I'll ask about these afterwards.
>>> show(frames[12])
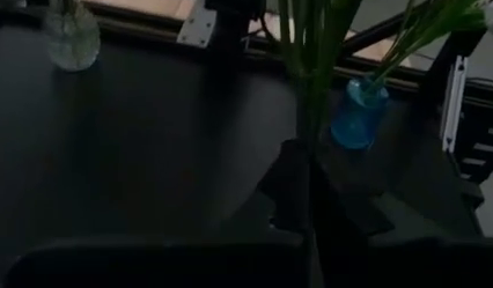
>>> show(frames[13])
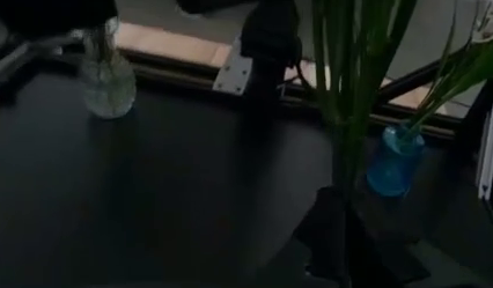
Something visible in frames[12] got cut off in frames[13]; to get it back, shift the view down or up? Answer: down
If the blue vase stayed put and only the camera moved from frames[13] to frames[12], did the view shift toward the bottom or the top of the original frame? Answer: the bottom
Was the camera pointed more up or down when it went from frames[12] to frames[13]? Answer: up
